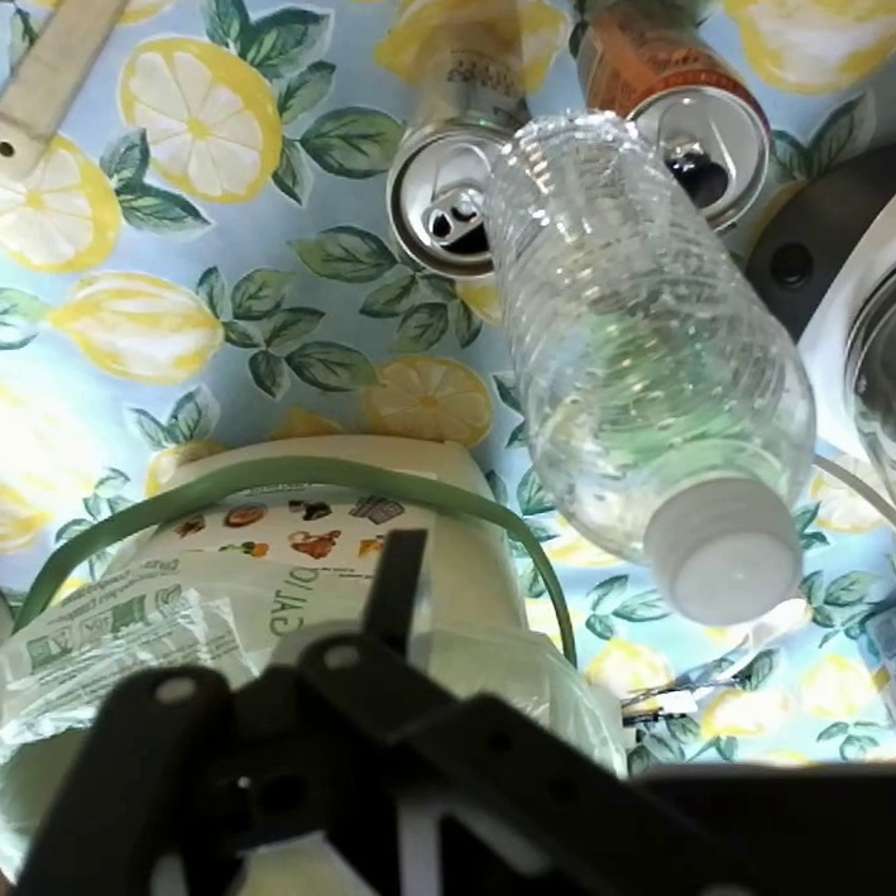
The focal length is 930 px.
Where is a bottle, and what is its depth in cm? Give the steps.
Location: (642, 329)
Edges: (521, 394), (791, 341)
Size in pixels = sqrt((791 - 521)**2 + (394 - 341)**2) = 275 px
True size ~ 6.2 cm
Distance from the camera = focal length * true size / size in pixels = 930 * 6.2 / 275 = 21.0 cm
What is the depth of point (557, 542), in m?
0.623
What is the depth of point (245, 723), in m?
0.109
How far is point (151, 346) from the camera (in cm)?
52.7
